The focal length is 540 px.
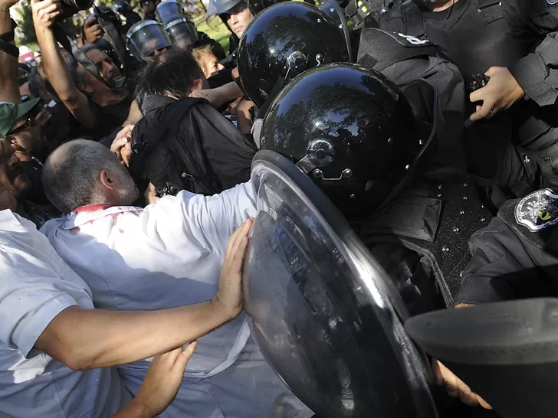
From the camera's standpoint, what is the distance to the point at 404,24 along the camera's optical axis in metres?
3.29

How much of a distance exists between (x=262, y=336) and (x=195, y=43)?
15.4 feet

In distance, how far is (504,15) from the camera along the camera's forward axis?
2.65 meters

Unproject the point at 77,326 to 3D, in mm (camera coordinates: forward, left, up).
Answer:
(1384, 521, -305)

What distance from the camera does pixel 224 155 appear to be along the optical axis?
2902mm

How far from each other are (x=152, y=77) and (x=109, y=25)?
4.05 m

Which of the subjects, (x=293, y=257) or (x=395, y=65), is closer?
(x=293, y=257)

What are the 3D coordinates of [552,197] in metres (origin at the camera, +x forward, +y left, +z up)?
(1.53, -0.78, 0.03)

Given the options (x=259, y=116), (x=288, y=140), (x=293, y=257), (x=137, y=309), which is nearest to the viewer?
(x=293, y=257)

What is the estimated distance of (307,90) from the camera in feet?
5.52

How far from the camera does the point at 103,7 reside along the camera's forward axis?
6.87 metres

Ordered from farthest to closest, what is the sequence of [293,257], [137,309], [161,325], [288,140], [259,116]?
[259,116]
[137,309]
[288,140]
[161,325]
[293,257]

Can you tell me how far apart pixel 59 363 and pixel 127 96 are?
3544 mm

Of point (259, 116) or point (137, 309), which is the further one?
point (259, 116)

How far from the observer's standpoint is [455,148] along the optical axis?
6.63 feet

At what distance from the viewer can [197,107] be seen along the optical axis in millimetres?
2914

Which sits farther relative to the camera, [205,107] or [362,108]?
[205,107]

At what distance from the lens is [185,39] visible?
579 cm

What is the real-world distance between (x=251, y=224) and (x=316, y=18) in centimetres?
137

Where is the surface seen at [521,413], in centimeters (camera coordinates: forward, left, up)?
(82, -37, -31)

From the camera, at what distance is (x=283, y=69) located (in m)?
2.33

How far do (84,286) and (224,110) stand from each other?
246 cm

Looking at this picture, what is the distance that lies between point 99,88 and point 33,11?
104 cm
